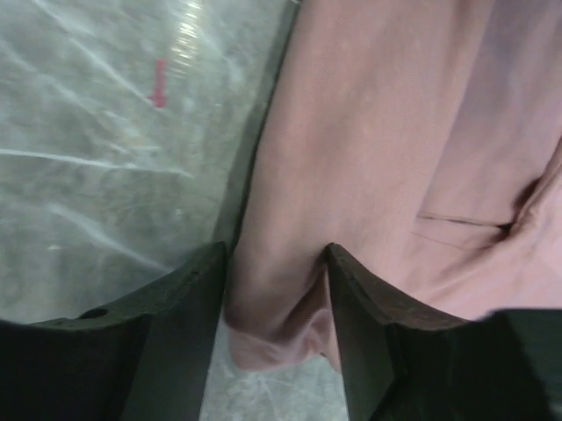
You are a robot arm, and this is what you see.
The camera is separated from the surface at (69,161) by 0.116 meters.
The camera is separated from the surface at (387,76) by 0.141 meters.
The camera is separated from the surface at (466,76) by 0.156 meters.
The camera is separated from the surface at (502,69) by 0.193 meters.
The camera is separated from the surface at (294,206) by 0.139 meters.
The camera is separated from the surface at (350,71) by 0.135 meters.
